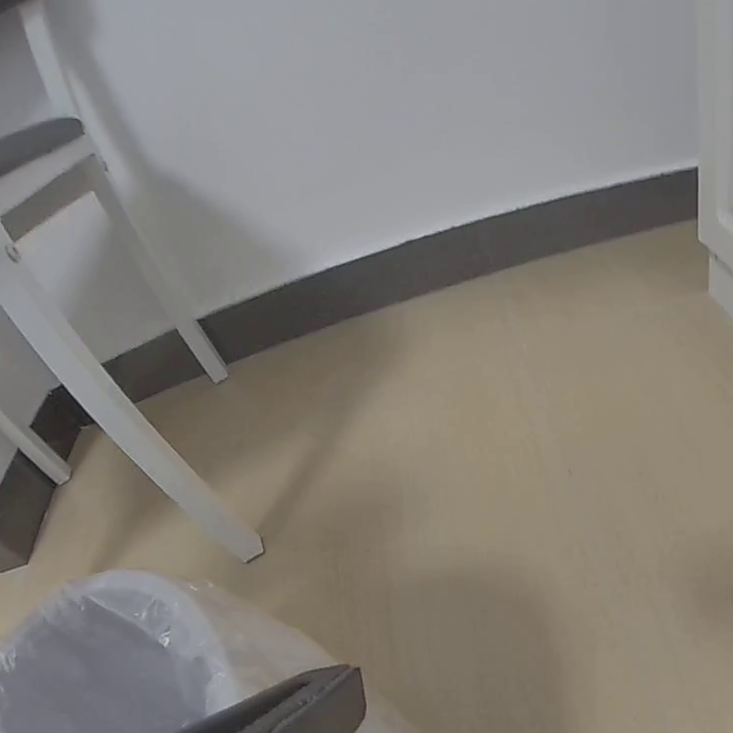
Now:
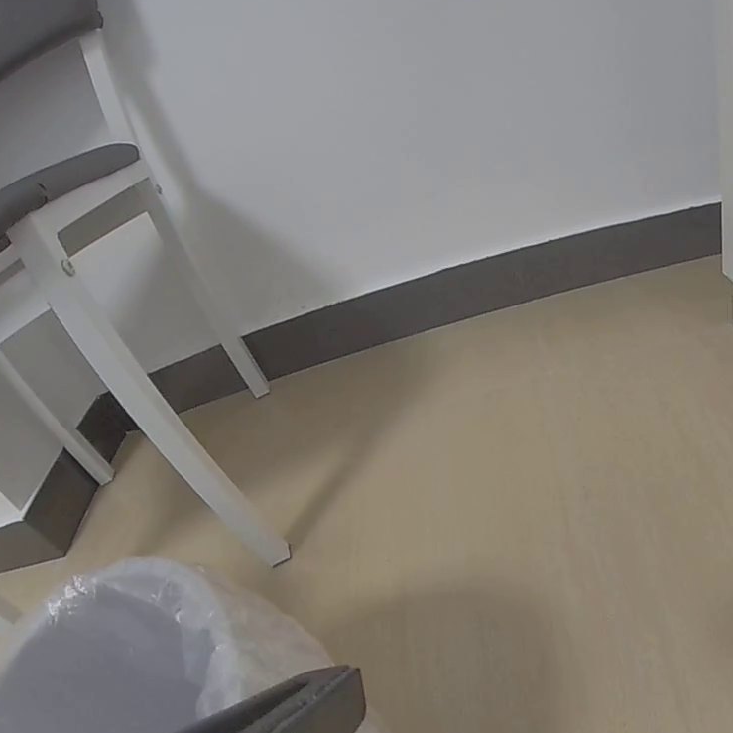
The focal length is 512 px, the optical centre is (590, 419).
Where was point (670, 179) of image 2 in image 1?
[640, 144]
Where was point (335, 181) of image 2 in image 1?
[292, 150]
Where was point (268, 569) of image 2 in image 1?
[242, 565]
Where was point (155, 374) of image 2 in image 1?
[109, 363]
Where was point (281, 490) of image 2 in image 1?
[249, 480]
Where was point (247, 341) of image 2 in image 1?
[203, 324]
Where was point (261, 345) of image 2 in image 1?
[218, 327]
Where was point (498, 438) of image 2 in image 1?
[474, 416]
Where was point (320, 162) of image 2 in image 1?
[276, 131]
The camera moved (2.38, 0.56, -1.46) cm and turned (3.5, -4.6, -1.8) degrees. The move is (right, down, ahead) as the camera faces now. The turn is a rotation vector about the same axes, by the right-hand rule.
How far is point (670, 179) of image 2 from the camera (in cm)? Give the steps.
In image 1: (640, 144)
Lens distortion: too large to triangulate
Depth by eye ≈ 75.8 cm
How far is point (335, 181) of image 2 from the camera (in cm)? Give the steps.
In image 1: (292, 150)
Lens distortion: too large to triangulate
Depth by eye ≈ 63.5 cm
